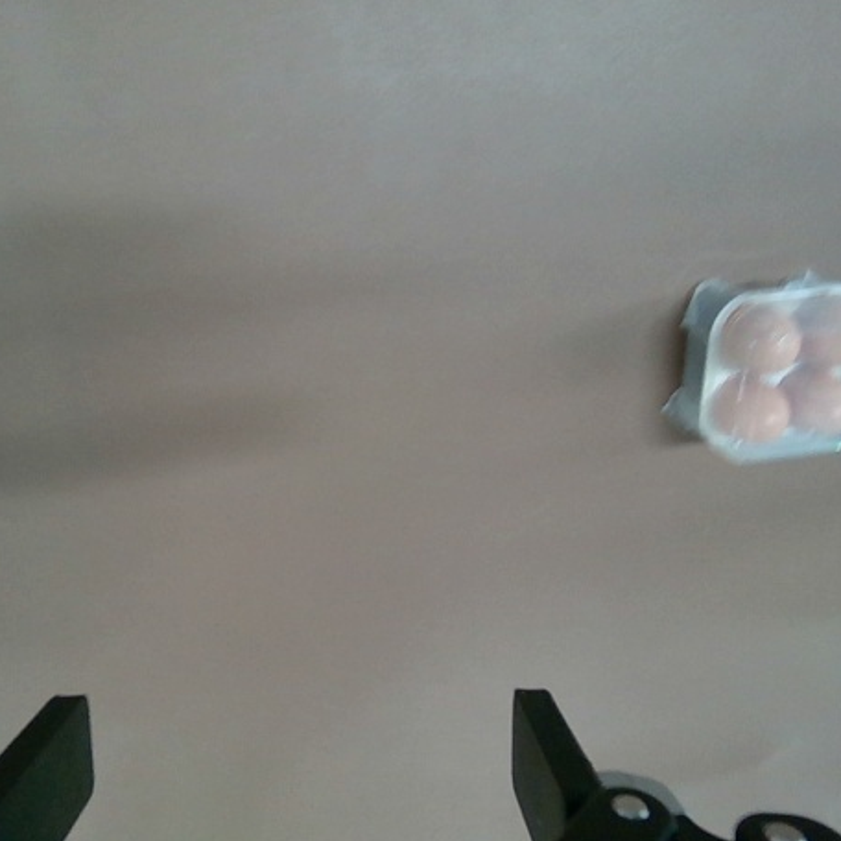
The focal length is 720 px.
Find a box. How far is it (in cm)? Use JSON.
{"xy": [792, 371], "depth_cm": 44.5}
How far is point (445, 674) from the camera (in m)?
0.536
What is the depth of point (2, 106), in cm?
34.9
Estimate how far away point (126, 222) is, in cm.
38.0
